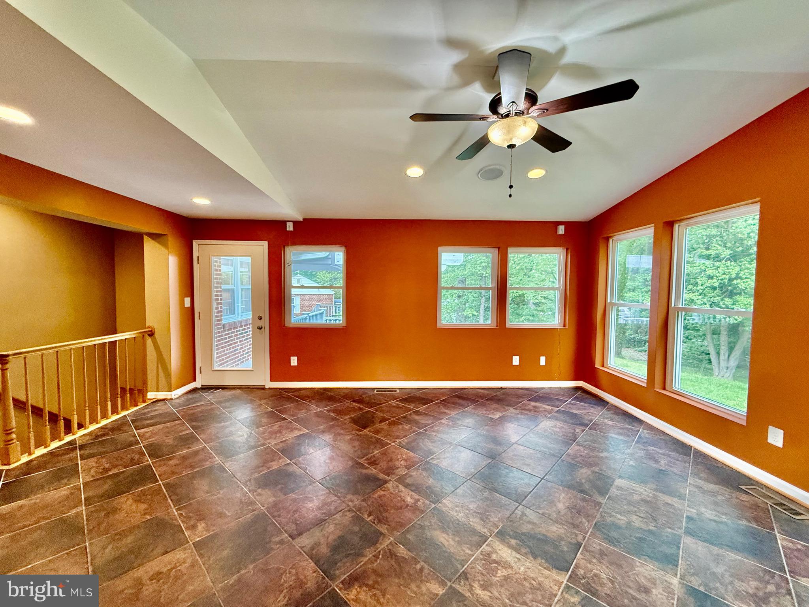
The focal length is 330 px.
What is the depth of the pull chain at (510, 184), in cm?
207.5
